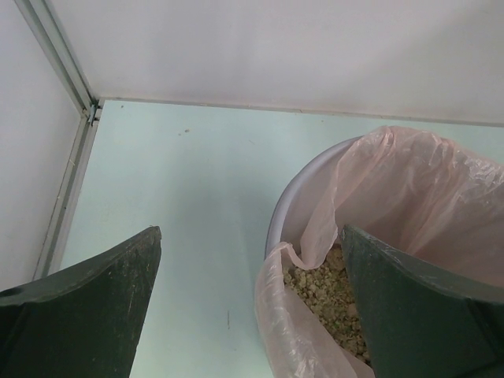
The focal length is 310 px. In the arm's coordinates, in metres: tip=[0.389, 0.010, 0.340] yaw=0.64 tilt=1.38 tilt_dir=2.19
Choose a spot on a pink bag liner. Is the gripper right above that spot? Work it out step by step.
Pink bag liner: at (409, 189)
Where the gripper would land: (231, 309)
Gap right in the picture ≈ 0.143 m
Gap up in the picture ≈ 0.070 m
Picture right, in the arm's axes = (cos(yaw), sin(yaw)) = (cos(0.64), sin(0.64)) = (0.802, 0.597)
Picture up, in the arm's axes = (-sin(yaw), cos(yaw)) = (-0.597, 0.802)
Move = gap right × picture right + gap up × picture up = 0.143 × (0.802, 0.597) + 0.070 × (-0.597, 0.802) = (0.073, 0.142) m
Goal = tip + move = (0.389, 0.010) + (0.073, 0.142) = (0.462, 0.152) m
Length of the move = √(0.073² + 0.142²) = 0.160 m
Lined up (within 0.02 m)? 0.160 ≥ 0.02, so no
